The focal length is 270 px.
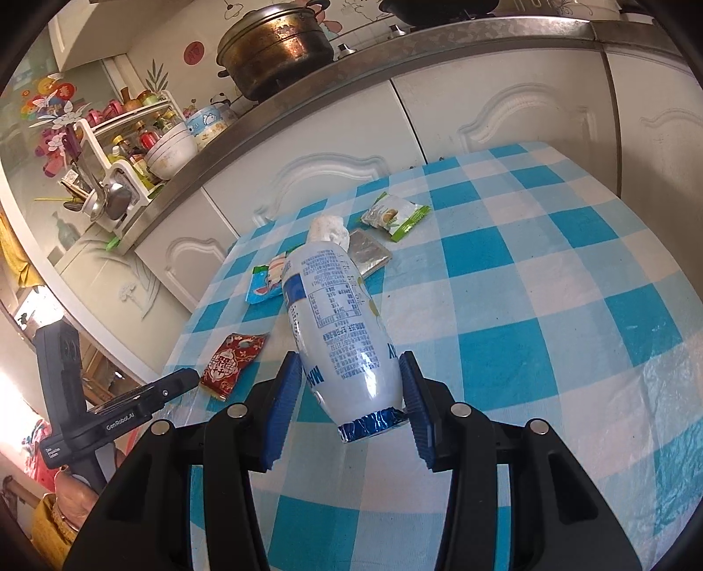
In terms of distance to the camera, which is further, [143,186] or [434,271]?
[143,186]

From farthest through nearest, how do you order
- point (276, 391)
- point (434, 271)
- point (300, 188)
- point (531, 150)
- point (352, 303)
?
point (300, 188)
point (531, 150)
point (434, 271)
point (352, 303)
point (276, 391)

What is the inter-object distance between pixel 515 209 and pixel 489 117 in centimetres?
21.7

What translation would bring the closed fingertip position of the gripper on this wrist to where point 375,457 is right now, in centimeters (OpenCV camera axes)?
(1.1, 5.9, 0.6)

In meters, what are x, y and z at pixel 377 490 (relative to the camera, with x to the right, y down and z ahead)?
(0.013, 0.109, 0.119)

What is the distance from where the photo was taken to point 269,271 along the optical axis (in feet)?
1.041

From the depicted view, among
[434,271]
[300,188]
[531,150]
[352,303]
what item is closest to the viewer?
[352,303]

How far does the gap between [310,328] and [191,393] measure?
23.1 cm

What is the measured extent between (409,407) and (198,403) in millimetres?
235

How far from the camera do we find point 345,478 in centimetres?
13.1

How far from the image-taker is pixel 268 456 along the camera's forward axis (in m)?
0.064

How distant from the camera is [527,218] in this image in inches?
8.37

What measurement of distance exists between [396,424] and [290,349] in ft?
0.497

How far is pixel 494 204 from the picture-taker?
9.79 inches

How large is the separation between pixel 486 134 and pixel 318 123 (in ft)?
0.886

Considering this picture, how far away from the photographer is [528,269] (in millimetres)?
175

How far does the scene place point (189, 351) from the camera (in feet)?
1.003

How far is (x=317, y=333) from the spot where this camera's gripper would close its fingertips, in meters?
0.035

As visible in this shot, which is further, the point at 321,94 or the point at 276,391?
the point at 321,94

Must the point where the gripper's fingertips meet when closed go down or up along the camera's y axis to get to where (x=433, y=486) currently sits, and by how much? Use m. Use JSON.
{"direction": "down", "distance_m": 0.065}

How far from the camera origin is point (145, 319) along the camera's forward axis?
70.3cm

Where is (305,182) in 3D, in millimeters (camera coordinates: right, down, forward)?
(-85, -194, 449)

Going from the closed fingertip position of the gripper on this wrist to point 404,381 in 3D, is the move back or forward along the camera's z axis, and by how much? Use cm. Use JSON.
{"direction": "back", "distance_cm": 2.8}

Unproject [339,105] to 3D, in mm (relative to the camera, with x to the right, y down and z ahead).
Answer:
(-22, -286, 346)

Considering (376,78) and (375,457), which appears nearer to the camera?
(375,457)

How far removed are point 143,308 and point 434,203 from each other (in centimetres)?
90.4

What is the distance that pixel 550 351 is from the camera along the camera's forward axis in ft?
0.421
